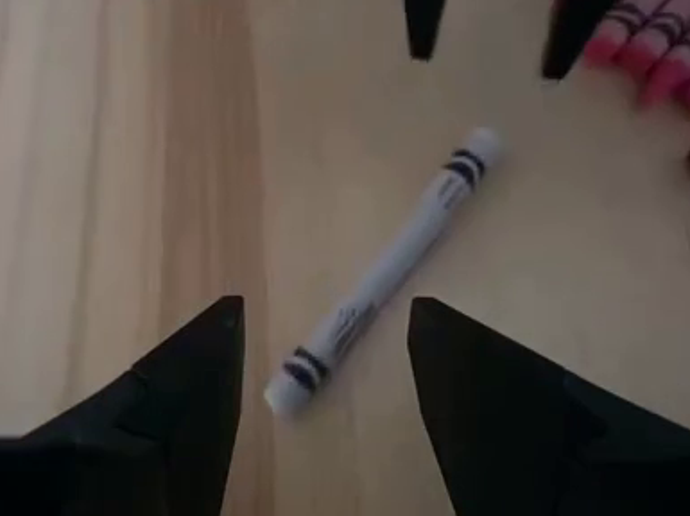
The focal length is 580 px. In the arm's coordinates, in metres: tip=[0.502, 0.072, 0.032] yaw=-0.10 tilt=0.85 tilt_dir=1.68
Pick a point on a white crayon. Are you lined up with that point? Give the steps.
White crayon: at (301, 375)
Where the gripper would land if lowered vertically: (350, 359)
Error right in the image ≈ -0.012 m
Error up in the image ≈ -0.003 m
Image right, in the arm's axes = (cos(yaw), sin(yaw)) = (cos(-0.10), sin(-0.10)) = (0.995, -0.100)
Image up, in the arm's axes = (-sin(yaw), cos(yaw)) = (0.100, 0.995)
Move = error right · image right + error up · image up = -0.012 · (0.995, -0.100) + (-0.003) · (0.100, 0.995) = (-0.012, -0.002) m
New position = tip + move = (0.502, 0.072) + (-0.012, -0.002) = (0.490, 0.070) m
Distance to move = √((-0.012)² + (-0.002)²) = 0.012 m
Lined up (within 0.02 m)? 0.012 < 0.02, so yes
